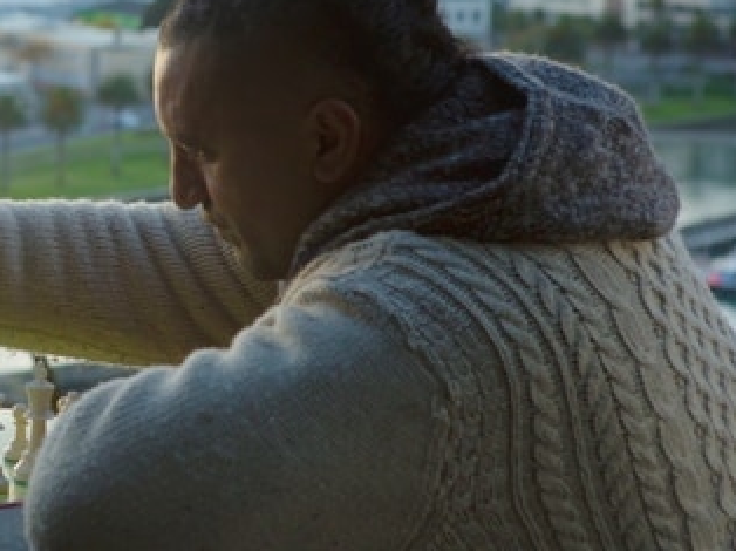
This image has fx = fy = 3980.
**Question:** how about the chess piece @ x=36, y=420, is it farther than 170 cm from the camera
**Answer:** Yes

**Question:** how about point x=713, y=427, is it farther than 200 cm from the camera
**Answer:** Yes

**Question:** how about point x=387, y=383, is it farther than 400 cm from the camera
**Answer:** No

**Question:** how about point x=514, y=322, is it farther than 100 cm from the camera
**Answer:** Yes

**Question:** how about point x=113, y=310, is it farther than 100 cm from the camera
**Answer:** Yes

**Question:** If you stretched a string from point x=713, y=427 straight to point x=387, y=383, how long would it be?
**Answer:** ~27.6 cm

